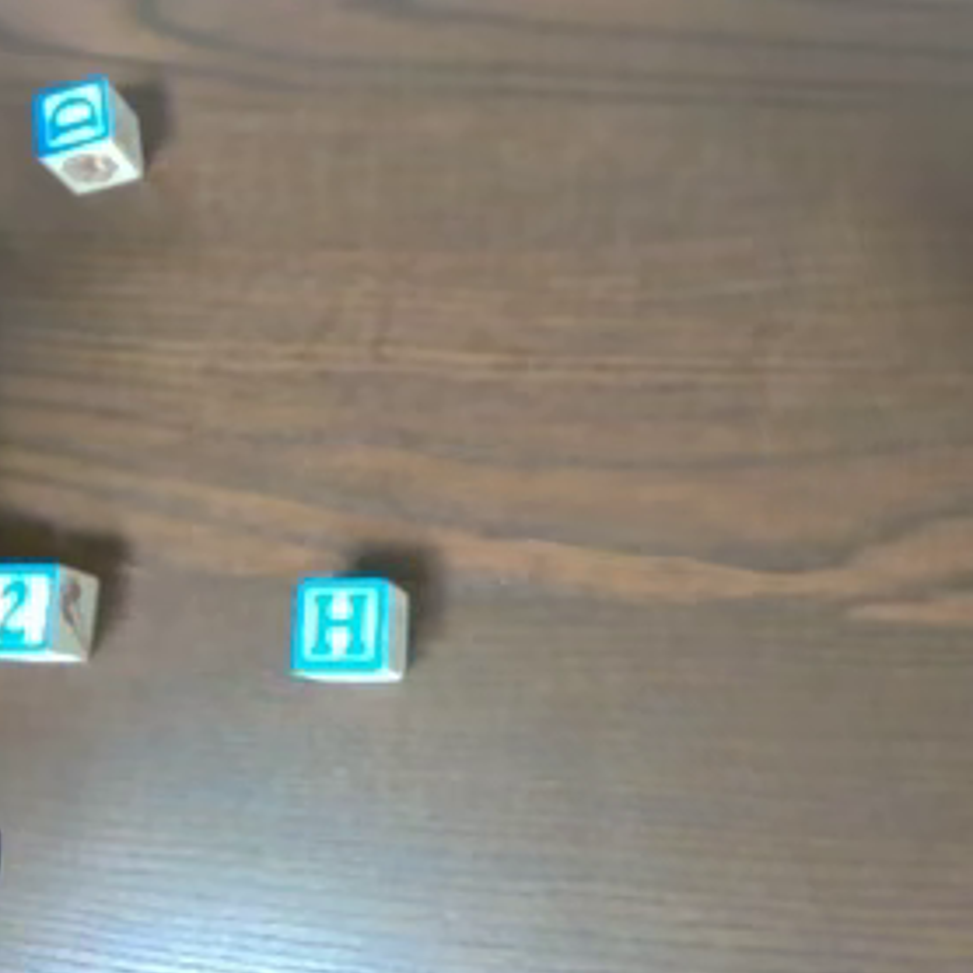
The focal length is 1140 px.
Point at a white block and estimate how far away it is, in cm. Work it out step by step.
Pixel: (89, 124)
Endpoints: (77, 81), (99, 190)
Size in the image = sqrt((99 - 77)^2 + (190 - 81)^2) = 111 px
Physical size: about 4.2 cm
Depth = focal length * physical size / size in the image = 1140 * 4.2 / 111 = 43.1 cm
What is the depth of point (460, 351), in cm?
41.8
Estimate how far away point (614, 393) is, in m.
0.405
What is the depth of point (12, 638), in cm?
37.5
